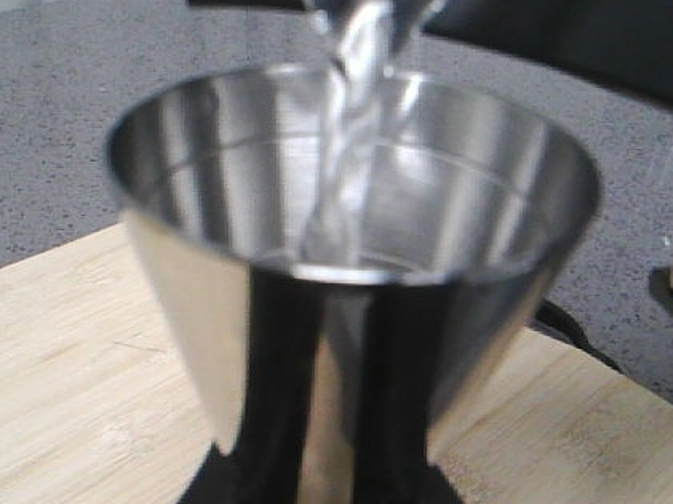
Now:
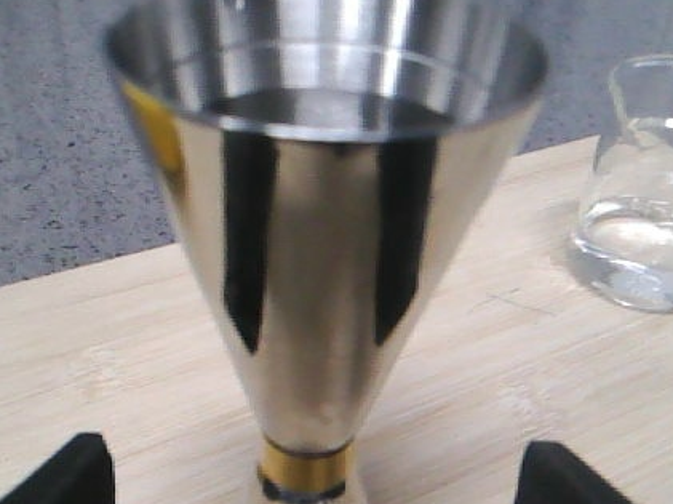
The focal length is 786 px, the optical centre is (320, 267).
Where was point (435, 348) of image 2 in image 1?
[57, 398]
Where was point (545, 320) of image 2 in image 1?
[157, 358]
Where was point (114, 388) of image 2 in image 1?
out of view
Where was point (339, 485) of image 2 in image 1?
moved
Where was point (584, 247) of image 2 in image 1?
hidden
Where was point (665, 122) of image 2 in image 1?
hidden
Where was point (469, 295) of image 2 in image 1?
[96, 345]
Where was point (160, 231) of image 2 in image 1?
out of view
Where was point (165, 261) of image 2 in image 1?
out of view
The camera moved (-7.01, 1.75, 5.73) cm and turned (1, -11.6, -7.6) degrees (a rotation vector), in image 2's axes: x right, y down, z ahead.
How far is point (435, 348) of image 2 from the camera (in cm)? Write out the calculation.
Same point in image 1: (57, 398)
Lens distortion: small
With the camera's turn undone = (57, 398) rotated by (-1, 11.6, 7.6) degrees = (209, 382)
Shift in x = 209 - 435 = -226 px
Pixels from centre = 209 - 320 = -111 px
Depth = (focal length * move right - pixels from centre * move ahead) / shift = (786 * (-7.01) - (-111) * 5.73) / (-226) = (-5509.86 - (-636.03)) / (-226) = -4873.83 / (-226) = 21.6 cm
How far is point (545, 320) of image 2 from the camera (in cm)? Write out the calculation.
Same point in image 1: (157, 358)
Lens distortion: small
With the camera's turn undone = (157, 358) rotated by (-1, 11.6, 7.6) degrees = (307, 358)
Shift in x = 307 - 545 = -238 px
Pixels from centre = 307 - 320 = -13 px
Depth = (focal length * move right - pixels from centre * move ahead) / shift = (786 * (-7.01) - (-13) * 5.73) / (-238) = (-5509.86 - (-74.49)) / (-238) = -5435.37 / (-238) = 22.8 cm
